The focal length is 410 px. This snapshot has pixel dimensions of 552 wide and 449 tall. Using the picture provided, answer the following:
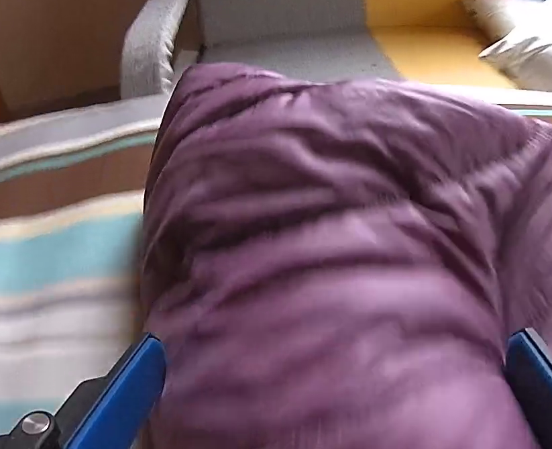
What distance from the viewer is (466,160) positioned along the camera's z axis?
0.133 metres

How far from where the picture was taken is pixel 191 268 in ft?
0.426

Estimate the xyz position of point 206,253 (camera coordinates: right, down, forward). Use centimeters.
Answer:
(-2.2, 0.9, 12.9)

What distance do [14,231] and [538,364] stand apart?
285mm

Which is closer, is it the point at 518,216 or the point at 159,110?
the point at 518,216

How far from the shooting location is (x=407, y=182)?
0.420ft

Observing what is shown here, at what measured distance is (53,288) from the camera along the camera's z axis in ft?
0.662

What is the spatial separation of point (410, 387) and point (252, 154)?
0.289 ft

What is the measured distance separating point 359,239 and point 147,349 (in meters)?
0.067

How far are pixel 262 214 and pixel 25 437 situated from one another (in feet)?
0.301

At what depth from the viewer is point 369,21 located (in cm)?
84.8

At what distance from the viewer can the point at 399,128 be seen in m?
0.132

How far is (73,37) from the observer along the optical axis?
1.166 metres

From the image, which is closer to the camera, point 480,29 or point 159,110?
point 159,110

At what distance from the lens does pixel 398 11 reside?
834 millimetres

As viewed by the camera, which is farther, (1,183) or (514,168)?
(1,183)

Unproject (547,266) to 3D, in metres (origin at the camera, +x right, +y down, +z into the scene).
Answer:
(0.095, 0.015, 0.121)

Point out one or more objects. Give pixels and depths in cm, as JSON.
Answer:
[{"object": "jacket", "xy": [367, 298], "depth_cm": 10.5}]
